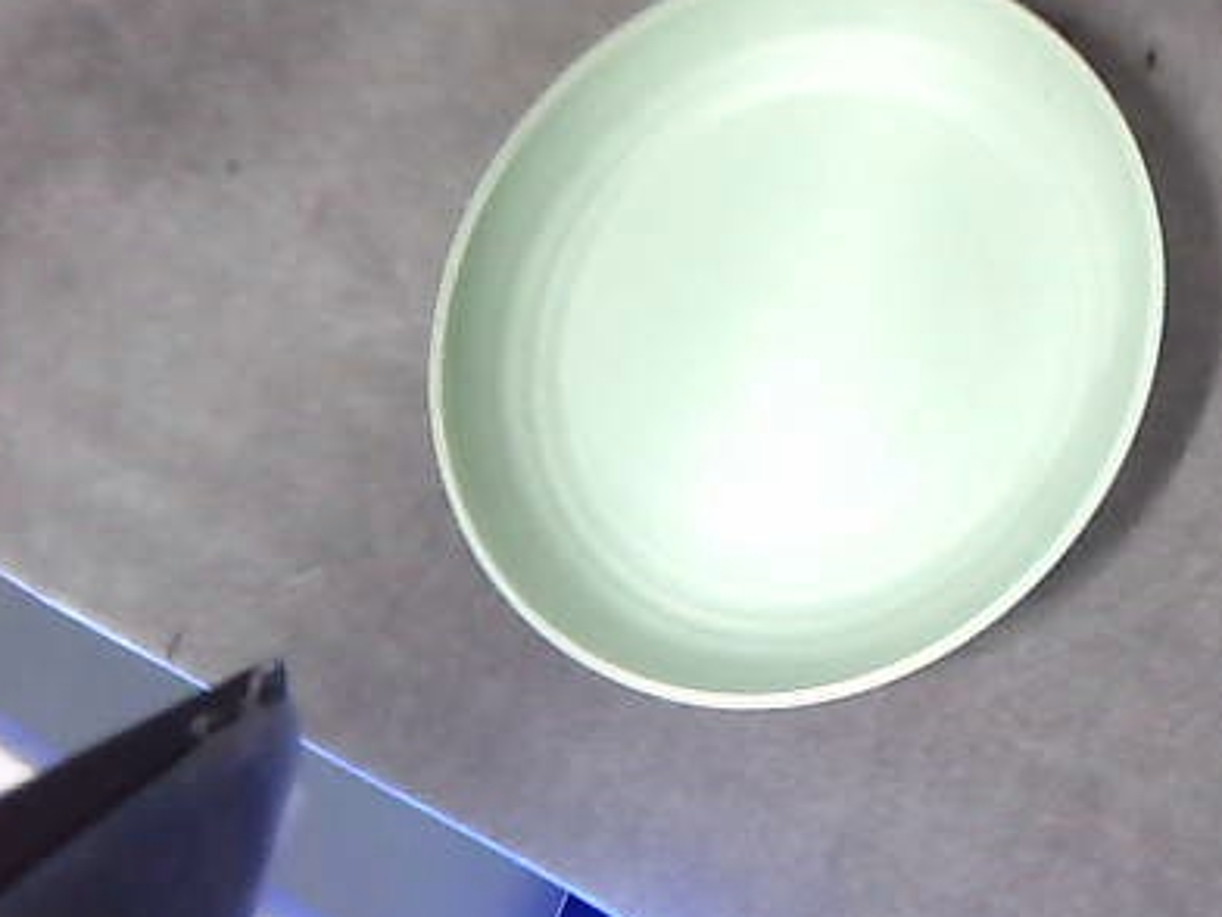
Determine the physical width of the plate. (in centimetres)
approx. 20.0 cm

How much distance separates the camera from the plate? (in centimetres)
approx. 37.8 cm

